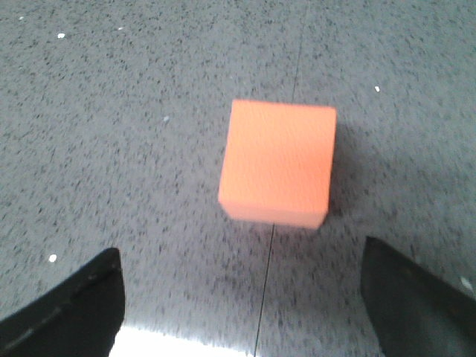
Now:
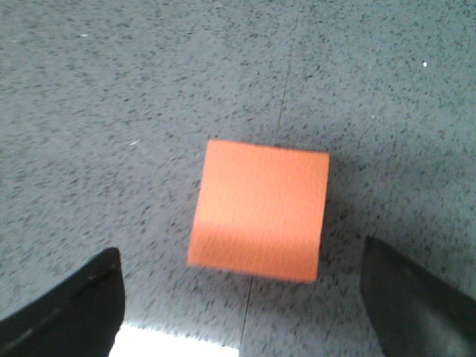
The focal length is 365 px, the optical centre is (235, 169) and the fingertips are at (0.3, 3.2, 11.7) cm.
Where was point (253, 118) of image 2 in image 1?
[269, 93]
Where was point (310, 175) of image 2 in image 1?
[319, 128]
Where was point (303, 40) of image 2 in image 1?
[312, 24]
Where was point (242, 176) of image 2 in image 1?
[261, 128]
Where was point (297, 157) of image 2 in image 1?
[308, 111]
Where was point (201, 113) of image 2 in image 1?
[224, 90]
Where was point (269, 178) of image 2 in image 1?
[285, 132]
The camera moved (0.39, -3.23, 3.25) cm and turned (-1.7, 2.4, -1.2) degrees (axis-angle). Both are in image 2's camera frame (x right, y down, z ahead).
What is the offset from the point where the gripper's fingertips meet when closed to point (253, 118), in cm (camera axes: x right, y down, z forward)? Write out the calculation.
In image 1: (269, 93)
Lens distortion: small
With the camera's turn undone = (269, 93) rotated by (1.7, -2.4, 1.2) degrees = (256, 82)
Shift in y = 82 - 118 = -36 px
Pixels from centre = 82 - 169 = -87 px
Depth = (focal length * move down - pixels from centre * move ahead) / shift = (365 * (-3.23) - (-87) * 3.25) / (-36) = (-1178.95 - (-282.75)) / (-36) = -896.2 / (-36) = 24.9 cm
Right of the camera = (x - centre x) * depth / focal length = (253 - 235) * 24.9 / 365 = 1.2 cm
Down from the camera = (y - centre y) * depth / focal length = (118 - 169) * 24.9 / 365 = -3.5 cm
Offset = (right, down, depth) - fingertips = (1.2, -3.5, 24.9) - (0.3, 3.2, 11.7) = (0.9, -6.7, 13.2) cm
If I closed now, would that point be between the fingertips? no
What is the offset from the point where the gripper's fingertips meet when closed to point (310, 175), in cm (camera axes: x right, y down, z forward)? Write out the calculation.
In image 1: (319, 128)
Lens distortion: small
With the camera's turn undone = (319, 128) rotated by (1.7, -2.4, 1.2) degrees = (304, 119)
Shift in y = 119 - 175 = -56 px
Pixels from centre = 119 - 169 = -50 px
Depth = (focal length * move down - pixels from centre * move ahead) / shift = (365 * (-3.23) - (-50) * 3.25) / (-56) = (-1178.95 - (-162.5)) / (-56) = -1016.45 / (-56) = 18.2 cm
Right of the camera = (x - centre x) * depth / focal length = (310 - 235) * 18.2 / 365 = 3.7 cm
Down from the camera = (y - centre y) * depth / focal length = (175 - 169) * 18.2 / 365 = 0.3 cm
Offset = (right, down, depth) - fingertips = (3.7, 0.3, 18.2) - (0.3, 3.2, 11.7) = (3.4, -2.9, 6.5) cm
If I closed now, would that point be between the fingertips? no
